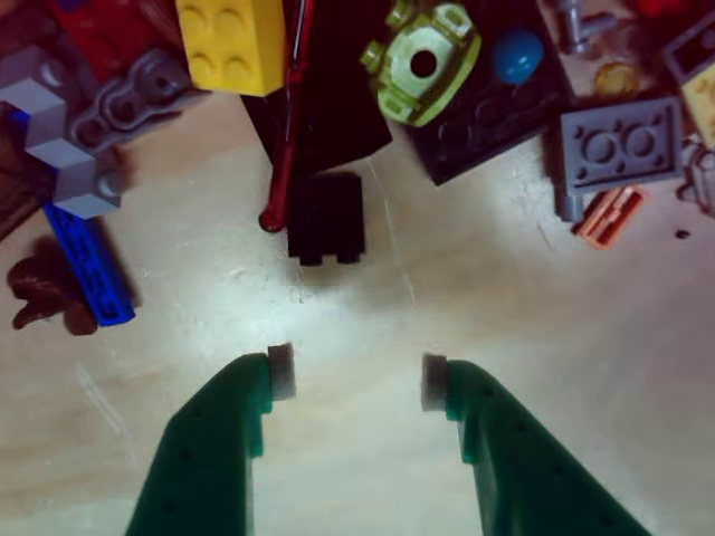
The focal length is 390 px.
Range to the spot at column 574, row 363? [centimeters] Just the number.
12.8

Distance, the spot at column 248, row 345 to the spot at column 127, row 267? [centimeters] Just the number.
4.8

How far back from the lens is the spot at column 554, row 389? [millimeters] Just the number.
132

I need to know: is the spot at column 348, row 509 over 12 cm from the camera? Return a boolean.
true

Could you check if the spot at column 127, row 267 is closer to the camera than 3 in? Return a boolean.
false

